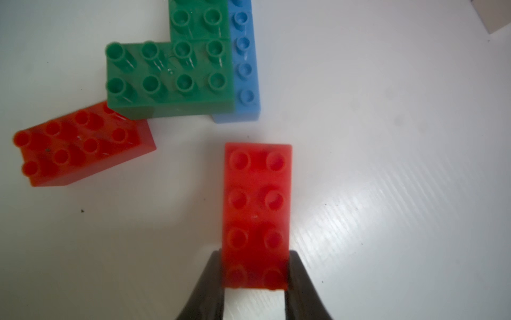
- the green brick at (165, 79) maximum length: 6.2 cm.
- the red studded plastic brick at (258, 164) - width: 3.1 cm.
- closer: the red studded plastic brick at (258, 164) or the blue rectangular studded plastic brick at (247, 102): The red studded plastic brick.
